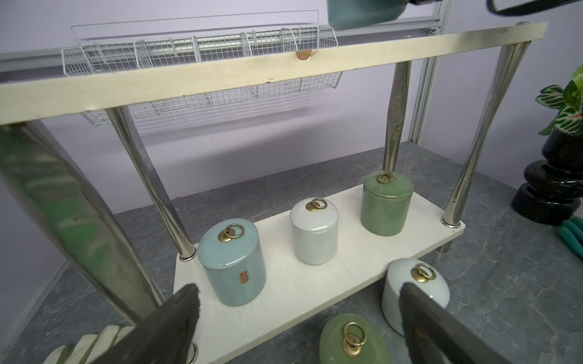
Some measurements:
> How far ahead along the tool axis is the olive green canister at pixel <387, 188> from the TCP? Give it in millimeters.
231 mm more.
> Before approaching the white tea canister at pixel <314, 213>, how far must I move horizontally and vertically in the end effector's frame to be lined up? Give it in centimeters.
The alignment correction needed for the white tea canister at pixel <314, 213> in the tool frame is 3.1 cm right and 9.2 cm down.
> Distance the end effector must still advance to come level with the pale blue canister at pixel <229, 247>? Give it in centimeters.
About 13.5 cm along the axis.
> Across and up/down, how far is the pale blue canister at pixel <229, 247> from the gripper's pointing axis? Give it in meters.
To line the gripper up with the pale blue canister at pixel <229, 247> in its own frame, it should move 0.082 m left and 0.102 m down.
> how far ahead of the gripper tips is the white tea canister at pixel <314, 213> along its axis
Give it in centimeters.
Something like 18.9 cm.
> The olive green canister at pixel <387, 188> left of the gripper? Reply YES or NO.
NO
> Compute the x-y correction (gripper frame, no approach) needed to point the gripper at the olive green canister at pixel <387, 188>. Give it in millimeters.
In the end effector's frame, pointing the fingers straight at the olive green canister at pixel <387, 188> calls for a shift of 154 mm right and 76 mm down.
